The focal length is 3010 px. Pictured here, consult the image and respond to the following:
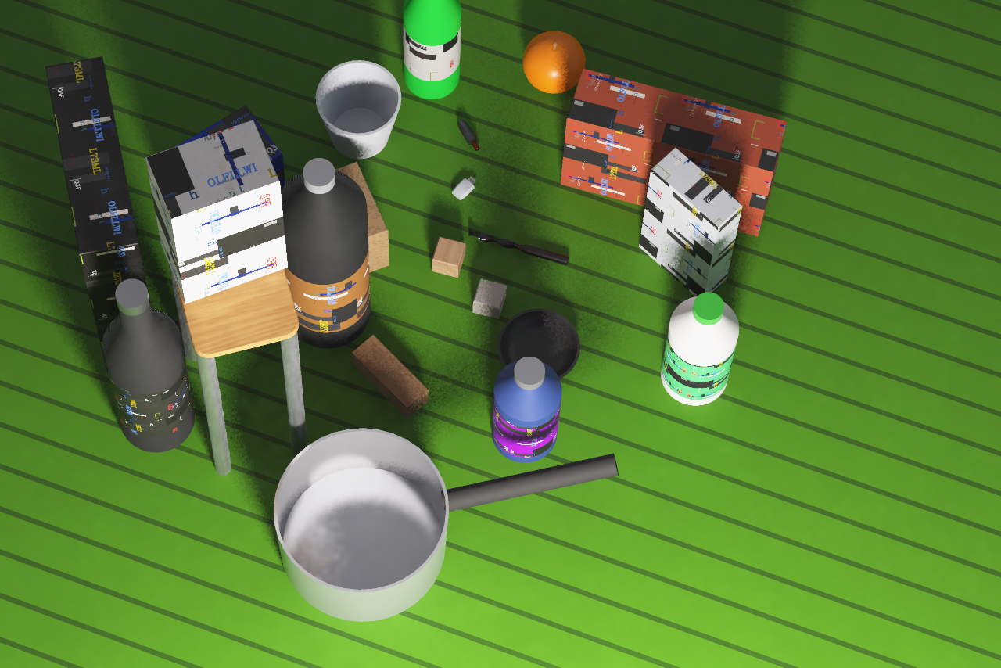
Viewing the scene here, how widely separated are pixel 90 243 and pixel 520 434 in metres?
0.47

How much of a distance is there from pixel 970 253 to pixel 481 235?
1.682ft

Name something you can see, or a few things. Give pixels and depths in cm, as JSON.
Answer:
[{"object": "box", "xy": [218, 211], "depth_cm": 261.9}]

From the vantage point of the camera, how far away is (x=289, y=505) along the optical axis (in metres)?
3.00

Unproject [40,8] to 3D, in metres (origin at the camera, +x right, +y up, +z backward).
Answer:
(-0.496, 0.350, -3.243)

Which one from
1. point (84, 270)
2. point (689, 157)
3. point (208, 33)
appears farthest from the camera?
point (208, 33)

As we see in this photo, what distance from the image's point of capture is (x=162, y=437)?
9.860 ft

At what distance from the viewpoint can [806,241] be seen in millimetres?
3153

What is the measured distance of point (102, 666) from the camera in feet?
9.66

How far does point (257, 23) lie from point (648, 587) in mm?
756

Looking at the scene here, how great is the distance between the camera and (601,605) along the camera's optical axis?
2.98 m

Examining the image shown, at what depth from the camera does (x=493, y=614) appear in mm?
2978

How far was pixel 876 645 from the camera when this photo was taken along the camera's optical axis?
2.97m

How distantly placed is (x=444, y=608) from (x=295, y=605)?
0.482ft

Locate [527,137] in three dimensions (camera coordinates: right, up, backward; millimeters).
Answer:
(29, 209, -3195)

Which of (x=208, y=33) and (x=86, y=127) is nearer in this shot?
(x=86, y=127)

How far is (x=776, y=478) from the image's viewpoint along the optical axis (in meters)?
3.04
